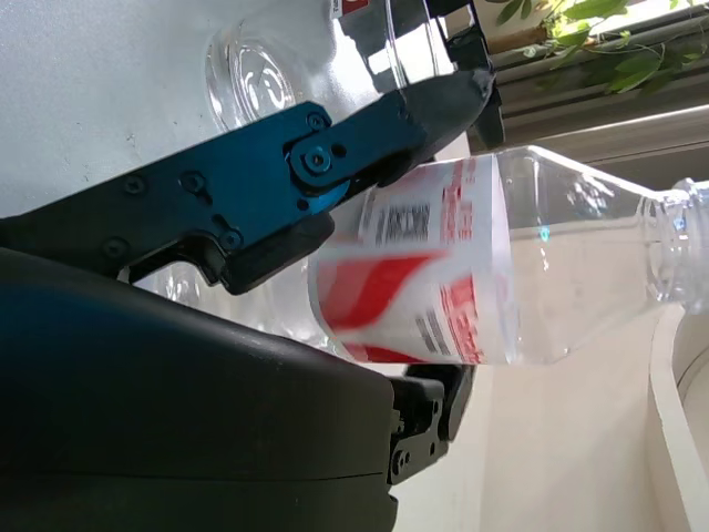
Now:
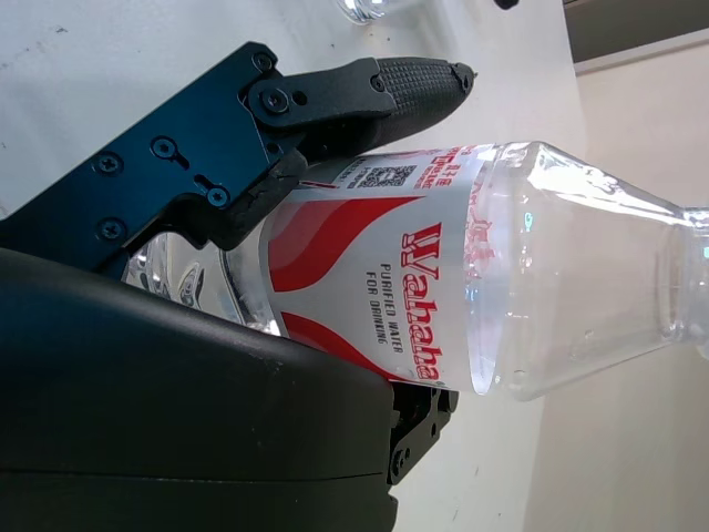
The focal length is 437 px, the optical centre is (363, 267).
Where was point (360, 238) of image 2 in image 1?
moved
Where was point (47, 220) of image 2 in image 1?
on the gripper
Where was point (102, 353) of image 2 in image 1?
on the gripper
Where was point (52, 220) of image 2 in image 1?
on the gripper
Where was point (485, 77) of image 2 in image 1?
hidden
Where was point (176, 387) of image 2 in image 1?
on the gripper
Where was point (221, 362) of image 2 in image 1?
on the gripper
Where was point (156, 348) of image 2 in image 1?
on the gripper
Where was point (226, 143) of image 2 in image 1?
moved
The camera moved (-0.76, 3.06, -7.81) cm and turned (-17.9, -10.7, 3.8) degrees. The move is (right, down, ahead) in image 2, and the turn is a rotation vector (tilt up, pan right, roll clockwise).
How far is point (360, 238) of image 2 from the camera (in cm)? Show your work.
Match in image 1: it moved, so can't triangulate
Depth ≈ 8.9 cm
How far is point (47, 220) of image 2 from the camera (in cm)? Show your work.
Match in image 1: it moves with the camera, so can't triangulate
Depth ≈ 6.4 cm
